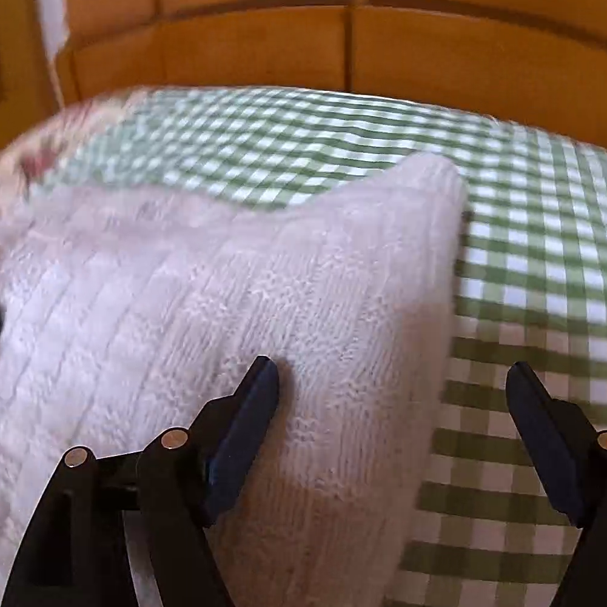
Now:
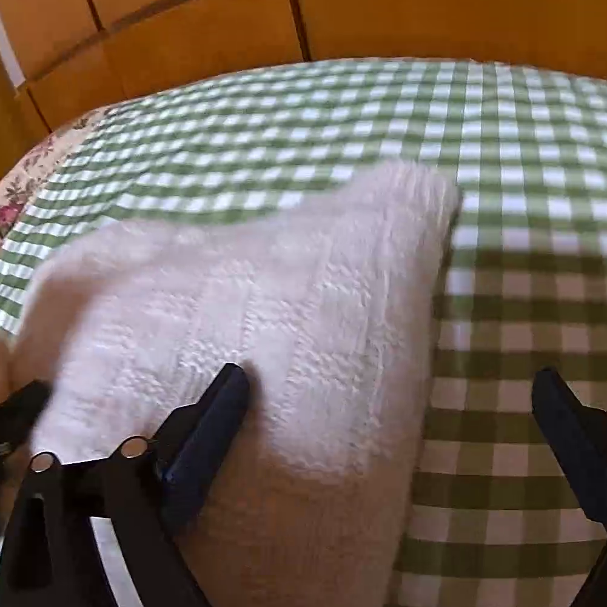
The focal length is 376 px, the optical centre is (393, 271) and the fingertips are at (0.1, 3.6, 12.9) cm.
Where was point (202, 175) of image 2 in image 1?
[248, 169]
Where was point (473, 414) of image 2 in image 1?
[467, 435]
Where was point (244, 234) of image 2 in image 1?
[293, 219]
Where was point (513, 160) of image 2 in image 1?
[520, 207]
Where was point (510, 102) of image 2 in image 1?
[522, 157]
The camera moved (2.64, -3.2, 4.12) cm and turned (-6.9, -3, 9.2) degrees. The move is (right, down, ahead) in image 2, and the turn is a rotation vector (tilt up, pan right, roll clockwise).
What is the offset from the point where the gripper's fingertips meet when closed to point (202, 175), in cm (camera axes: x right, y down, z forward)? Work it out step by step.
Same point in image 1: (248, 169)
Lens distortion: too large to triangulate
Depth ≈ 28.6 cm
Right of the camera ≈ -16.4 cm
Down from the camera ≈ -8.2 cm
Offset = (right, down, depth) - fingertips = (-16.4, -8.2, 28.6) - (0.1, 3.6, 12.9) = (-16.5, -11.8, 15.7) cm
Between the fingers? no
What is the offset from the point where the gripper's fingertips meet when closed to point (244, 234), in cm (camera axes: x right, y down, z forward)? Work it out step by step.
Same point in image 1: (293, 219)
Lens distortion: too large to triangulate
Depth ≈ 15.9 cm
Right of the camera ≈ -6.7 cm
Down from the camera ≈ -1.7 cm
Offset = (right, down, depth) - fingertips = (-6.7, -1.7, 15.9) - (0.1, 3.6, 12.9) = (-6.8, -5.3, 3.0) cm
Between the fingers? no
